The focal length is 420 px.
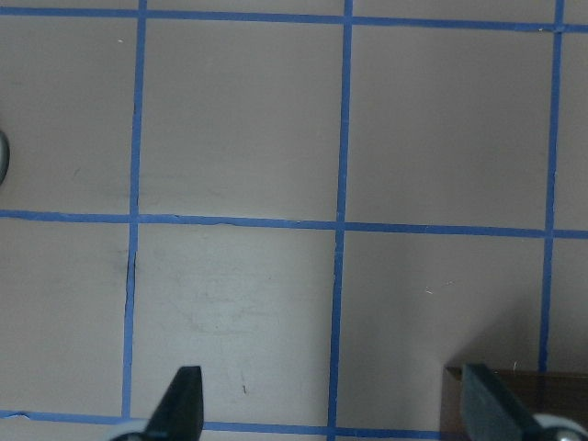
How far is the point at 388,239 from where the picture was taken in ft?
1.622

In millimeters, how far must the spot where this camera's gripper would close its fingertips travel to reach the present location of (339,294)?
338

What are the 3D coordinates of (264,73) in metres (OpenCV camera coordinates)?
(-0.040, -0.171, 0.497)

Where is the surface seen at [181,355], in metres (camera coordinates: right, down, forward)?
(-0.137, 0.159, 0.498)

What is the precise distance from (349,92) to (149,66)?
23.7 cm

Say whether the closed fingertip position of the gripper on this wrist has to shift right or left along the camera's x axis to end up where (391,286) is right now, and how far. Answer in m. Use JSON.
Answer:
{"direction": "right", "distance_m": 0.097}

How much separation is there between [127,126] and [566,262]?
0.536 meters

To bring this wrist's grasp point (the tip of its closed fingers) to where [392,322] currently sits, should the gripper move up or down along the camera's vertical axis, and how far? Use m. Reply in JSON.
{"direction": "down", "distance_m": 0.062}

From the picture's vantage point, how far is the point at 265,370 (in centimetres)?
49.7

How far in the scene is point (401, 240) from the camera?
0.494 m

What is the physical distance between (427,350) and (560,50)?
383 millimetres

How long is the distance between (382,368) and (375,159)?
0.801ft

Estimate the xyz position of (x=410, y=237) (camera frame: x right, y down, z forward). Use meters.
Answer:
(0.130, 0.021, 0.494)

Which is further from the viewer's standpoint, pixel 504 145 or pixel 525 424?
pixel 504 145

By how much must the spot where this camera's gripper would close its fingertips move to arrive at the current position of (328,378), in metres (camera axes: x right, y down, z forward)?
(0.024, 0.126, 0.335)

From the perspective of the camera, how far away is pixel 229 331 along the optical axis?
19.58 inches

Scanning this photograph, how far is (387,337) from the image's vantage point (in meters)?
0.494

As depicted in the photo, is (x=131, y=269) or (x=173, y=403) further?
(x=131, y=269)

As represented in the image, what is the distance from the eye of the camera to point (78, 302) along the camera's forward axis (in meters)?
0.500

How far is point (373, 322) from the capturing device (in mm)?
494

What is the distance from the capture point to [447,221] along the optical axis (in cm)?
49.3

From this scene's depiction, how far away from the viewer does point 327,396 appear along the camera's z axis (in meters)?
0.495

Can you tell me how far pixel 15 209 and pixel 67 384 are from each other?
21.5 cm

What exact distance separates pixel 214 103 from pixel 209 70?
3.9cm
